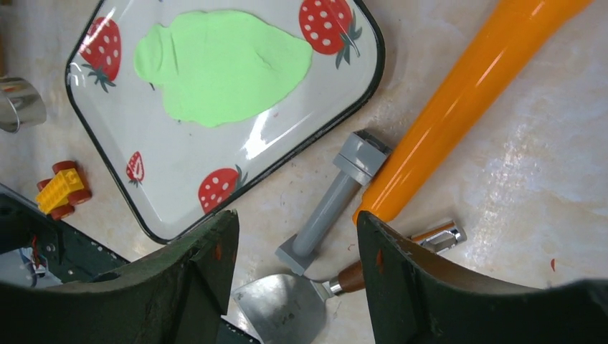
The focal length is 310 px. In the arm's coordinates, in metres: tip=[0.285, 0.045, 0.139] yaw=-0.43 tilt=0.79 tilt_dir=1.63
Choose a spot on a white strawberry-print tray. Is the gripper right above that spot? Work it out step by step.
White strawberry-print tray: at (184, 166)
Spot straight below the gripper: (354, 179)
Gap right in the image: about -0.208 m
Gap up in the image: about -0.011 m (measured parallel to the ground, though from here the point appears above the landing spot)
Image right, in the arm's axes = (cos(yaw), sin(yaw)) = (cos(-0.43), sin(-0.43)) = (0.909, -0.417)
Image up, in the arm's axes = (-sin(yaw), cos(yaw)) = (0.417, 0.909)
Move = gap right * image right + gap up * image up = -0.208 * (0.909, -0.417) + (-0.011) * (0.417, 0.909) = (-0.194, 0.077) m
Target = tip + move = (0.285, 0.045) + (-0.194, 0.077) = (0.091, 0.122) m
Distance to move = sqrt((-0.194)^2 + 0.077^2) = 0.209 m
Lined up (within 0.02 m)? 0.209 >= 0.02, so no
